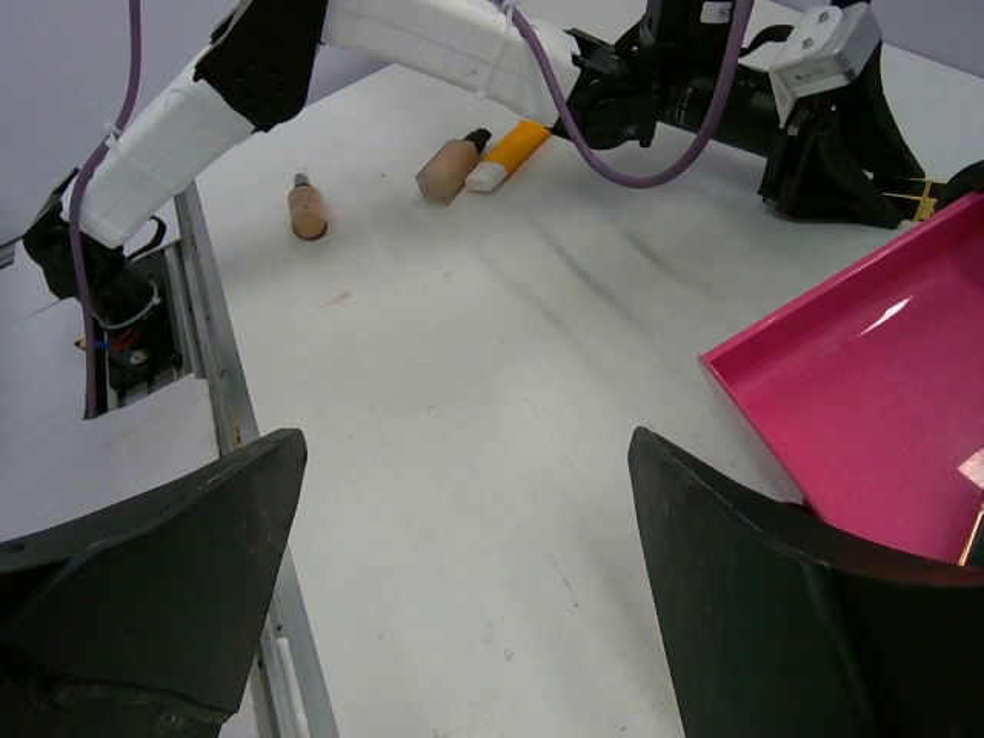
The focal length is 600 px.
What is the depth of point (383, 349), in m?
0.514
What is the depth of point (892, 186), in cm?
44.9
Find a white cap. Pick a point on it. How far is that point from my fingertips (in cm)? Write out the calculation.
Where the fingertips would meet: pixel (467, 445), depth ≈ 14.9 cm
White cap: pixel (486, 176), depth ≈ 59.8 cm
Ahead = object depth − fingertip depth = 59.8 − 14.9 = 44.9 cm
Right of the fingertips ≈ 0.0 cm
Down from the fingertips ≈ -21.7 cm
Straight-line distance = √(ahead² + right² + down²) = √(44.9² + 0.0² + (-21.7)²) = 49.9 cm
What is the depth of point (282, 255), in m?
0.633
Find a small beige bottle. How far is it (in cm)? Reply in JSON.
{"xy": [446, 172], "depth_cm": 60.1}
